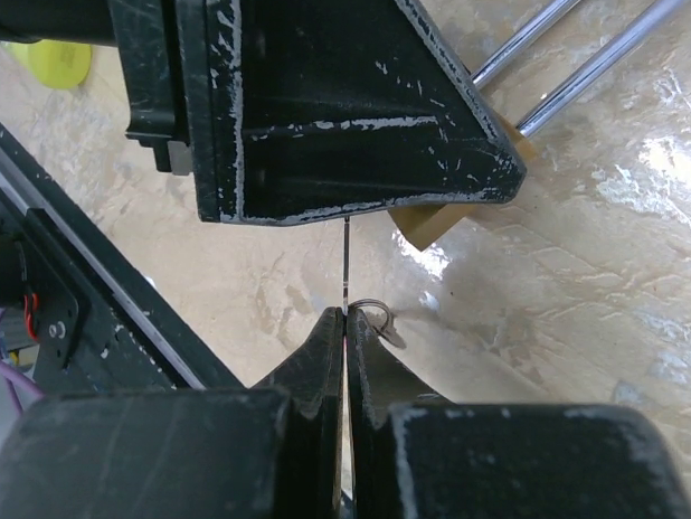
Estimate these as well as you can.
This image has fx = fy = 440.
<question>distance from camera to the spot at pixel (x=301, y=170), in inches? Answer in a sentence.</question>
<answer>In this image, the depth of the spot at pixel (x=301, y=170) is roughly 4.4 inches.</answer>
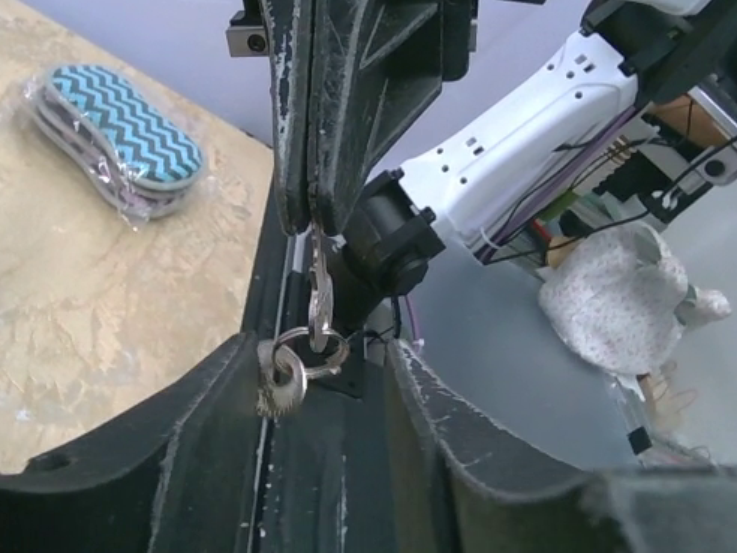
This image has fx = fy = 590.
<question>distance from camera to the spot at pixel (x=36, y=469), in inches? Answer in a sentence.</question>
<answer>In this image, the depth of the spot at pixel (x=36, y=469) is roughly 2.7 inches.</answer>
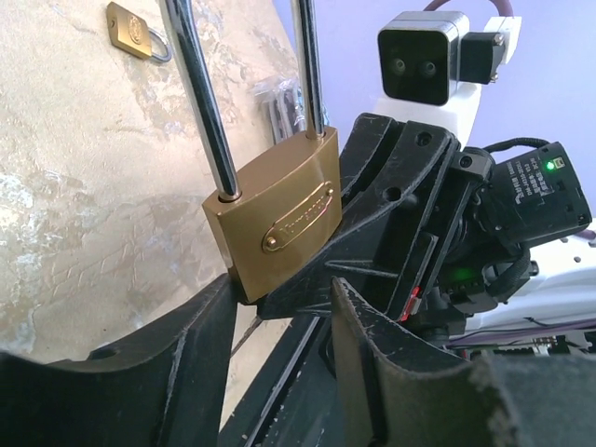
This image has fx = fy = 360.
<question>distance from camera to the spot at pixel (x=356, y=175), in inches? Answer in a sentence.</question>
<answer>In this image, the depth of the spot at pixel (x=356, y=175) is roughly 7.2 inches.</answer>
